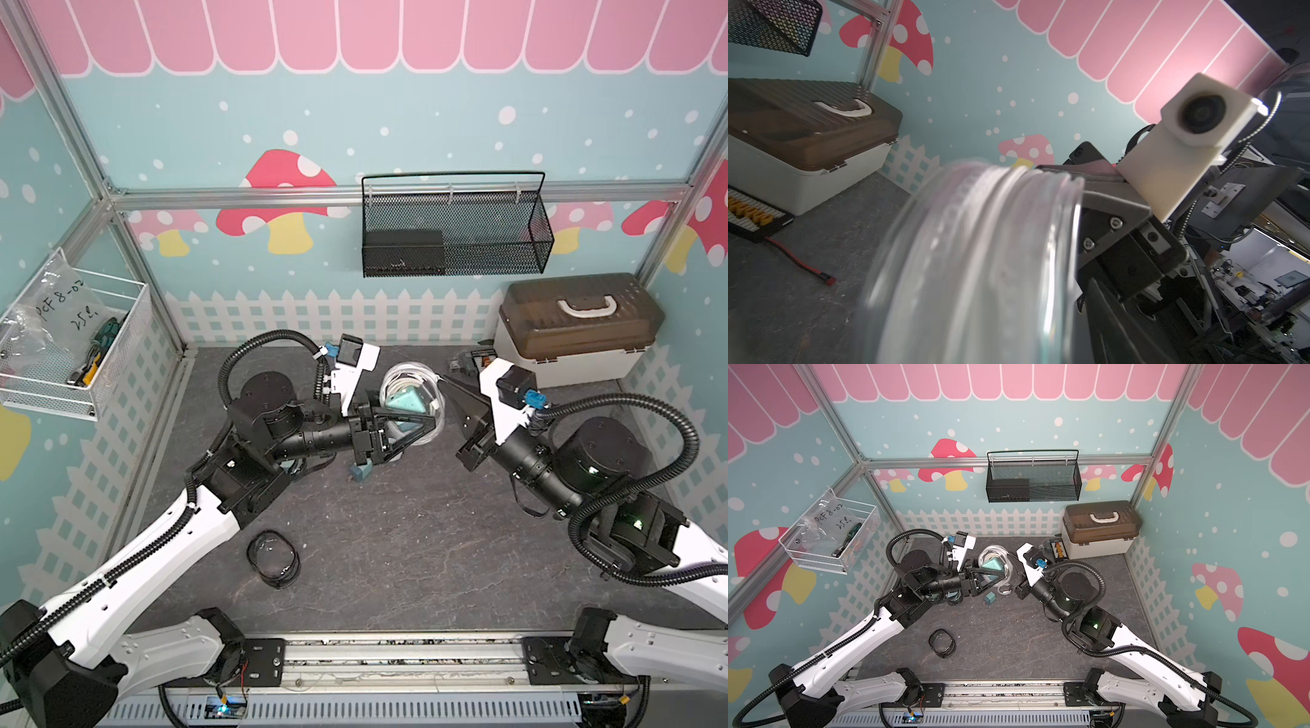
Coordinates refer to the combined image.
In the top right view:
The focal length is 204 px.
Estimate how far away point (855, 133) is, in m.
0.489
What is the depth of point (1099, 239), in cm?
12.3
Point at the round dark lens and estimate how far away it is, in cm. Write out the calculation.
Position in the image: (1200, 113)
Edge pixels: (1196, 97), (1211, 129)
Size in the image = √((1211 − 1196)² + (129 − 97)²) = 35 px
Real size ≈ 1.8 cm
Distance = focal length × real size ÷ size in the image = 204 × 1.8 ÷ 35 = 10.5 cm
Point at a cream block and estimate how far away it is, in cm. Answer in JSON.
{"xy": [1168, 171], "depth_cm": 13.1}
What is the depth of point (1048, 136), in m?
0.653
